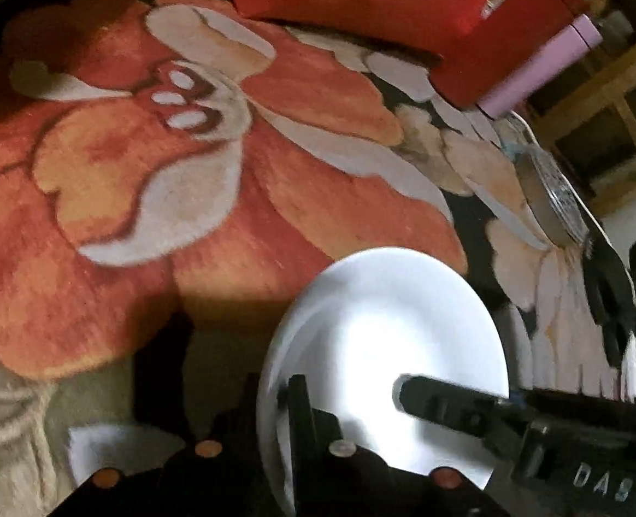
the surface at 322,448 z-depth (cm): 7.7
the surface at 399,269 distance to camera (cm): 12.7
the surface at 78,324 z distance from camera (cm): 10.5
less depth (the surface at 392,76 vs the surface at 237,39): surface at 237,39
z offset the surface at 449,238 from the surface at 422,464 (cm): 10.3
